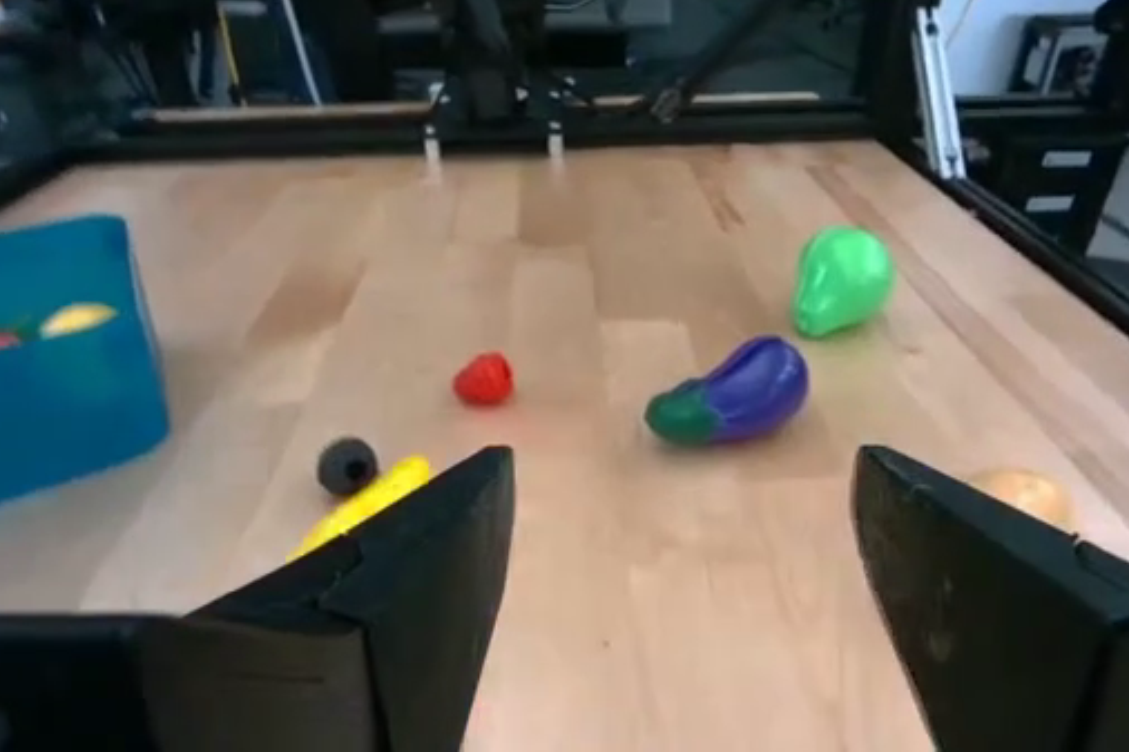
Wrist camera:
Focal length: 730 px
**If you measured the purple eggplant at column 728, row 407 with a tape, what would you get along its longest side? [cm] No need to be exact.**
It's 7 centimeters long.

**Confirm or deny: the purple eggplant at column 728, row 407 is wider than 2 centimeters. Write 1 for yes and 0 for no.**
1

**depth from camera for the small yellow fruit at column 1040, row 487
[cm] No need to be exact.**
It's about 23 centimeters away.

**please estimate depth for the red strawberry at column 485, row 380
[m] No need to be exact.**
Depth: 0.32 meters.

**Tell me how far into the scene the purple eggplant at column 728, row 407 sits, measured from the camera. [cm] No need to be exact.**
It's 29 centimeters away.

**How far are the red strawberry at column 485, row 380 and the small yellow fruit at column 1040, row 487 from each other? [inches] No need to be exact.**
I get 8 inches.

